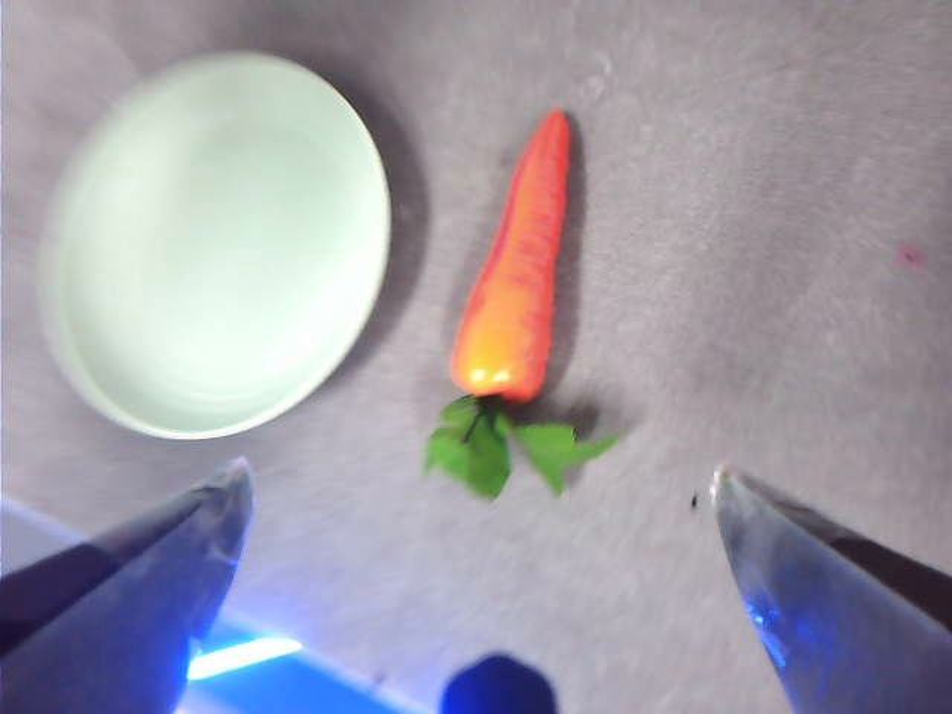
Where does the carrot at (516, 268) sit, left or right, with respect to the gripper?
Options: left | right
right
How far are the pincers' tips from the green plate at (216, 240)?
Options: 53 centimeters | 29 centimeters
29 centimeters
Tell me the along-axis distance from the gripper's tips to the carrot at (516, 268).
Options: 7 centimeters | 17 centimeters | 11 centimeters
17 centimeters
